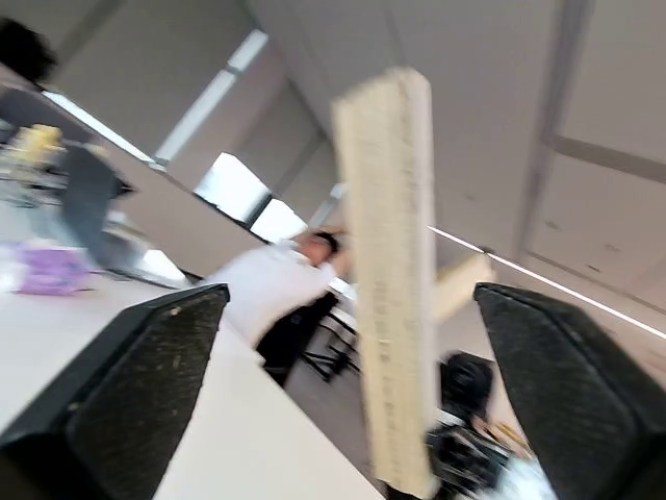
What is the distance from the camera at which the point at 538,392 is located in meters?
0.066

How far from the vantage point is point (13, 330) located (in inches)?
16.45

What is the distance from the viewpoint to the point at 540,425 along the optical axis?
0.214 feet

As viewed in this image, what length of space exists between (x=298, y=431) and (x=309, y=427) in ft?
0.172

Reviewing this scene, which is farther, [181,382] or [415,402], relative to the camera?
[415,402]

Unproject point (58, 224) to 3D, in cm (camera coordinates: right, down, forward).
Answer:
(-76.3, -12.5, 84.3)

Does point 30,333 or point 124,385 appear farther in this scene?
point 30,333

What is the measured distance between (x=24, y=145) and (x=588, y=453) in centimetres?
135.5

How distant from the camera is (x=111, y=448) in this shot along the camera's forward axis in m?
0.053

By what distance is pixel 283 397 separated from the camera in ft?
2.532

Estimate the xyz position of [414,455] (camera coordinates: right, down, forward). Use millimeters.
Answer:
(54, 141, 242)

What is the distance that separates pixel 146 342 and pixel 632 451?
0.083m

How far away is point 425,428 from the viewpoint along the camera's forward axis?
0.236 metres

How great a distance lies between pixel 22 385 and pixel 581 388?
518 mm

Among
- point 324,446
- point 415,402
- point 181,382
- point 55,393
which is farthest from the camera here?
point 324,446

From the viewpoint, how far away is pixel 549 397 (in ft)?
0.205

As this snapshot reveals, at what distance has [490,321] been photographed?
0.087 m

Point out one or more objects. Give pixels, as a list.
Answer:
- held leg (390, 281)
